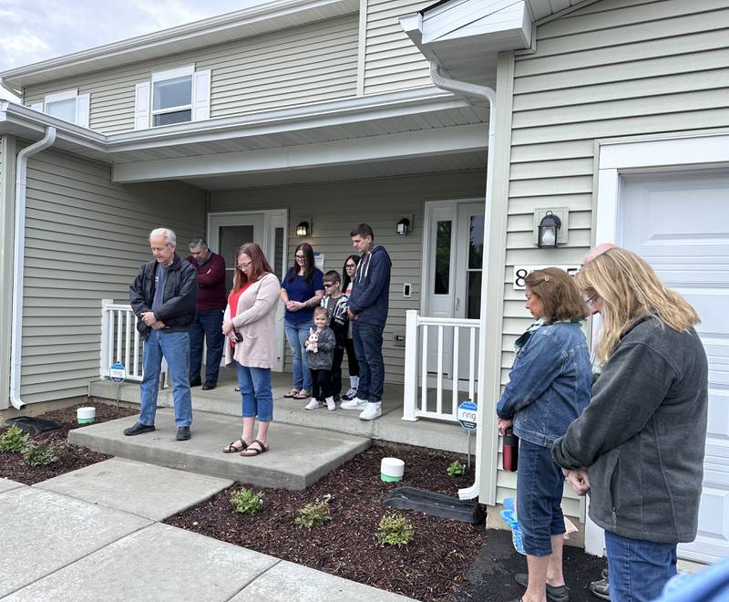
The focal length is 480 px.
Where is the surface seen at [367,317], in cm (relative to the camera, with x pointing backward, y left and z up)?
(-414, -3, -14)

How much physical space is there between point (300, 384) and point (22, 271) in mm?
3014

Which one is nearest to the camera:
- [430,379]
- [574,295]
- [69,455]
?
[574,295]

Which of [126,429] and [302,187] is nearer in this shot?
[126,429]

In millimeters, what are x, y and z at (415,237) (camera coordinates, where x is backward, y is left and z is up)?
(-5812, -606, 759)

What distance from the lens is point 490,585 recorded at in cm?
229

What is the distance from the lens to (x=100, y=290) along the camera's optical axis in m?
5.73

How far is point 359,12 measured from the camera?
20.7 ft

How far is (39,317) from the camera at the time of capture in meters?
5.10

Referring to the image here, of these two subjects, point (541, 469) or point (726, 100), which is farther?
point (726, 100)

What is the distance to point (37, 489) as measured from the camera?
10.5ft

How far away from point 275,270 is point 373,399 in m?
3.10

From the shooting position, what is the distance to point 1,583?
218 cm

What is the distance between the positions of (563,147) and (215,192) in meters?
5.42

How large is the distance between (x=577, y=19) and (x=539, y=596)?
9.72ft

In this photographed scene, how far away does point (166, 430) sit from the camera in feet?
13.8

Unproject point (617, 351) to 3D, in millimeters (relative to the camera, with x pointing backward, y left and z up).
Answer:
(-1350, -704, -141)

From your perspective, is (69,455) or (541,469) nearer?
(541,469)

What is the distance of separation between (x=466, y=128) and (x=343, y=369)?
3.35 meters

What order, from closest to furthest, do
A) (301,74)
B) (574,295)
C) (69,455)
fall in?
1. (574,295)
2. (69,455)
3. (301,74)

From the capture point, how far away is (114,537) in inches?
102

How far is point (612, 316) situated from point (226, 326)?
2.71 meters

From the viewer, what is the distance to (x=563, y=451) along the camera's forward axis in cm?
148
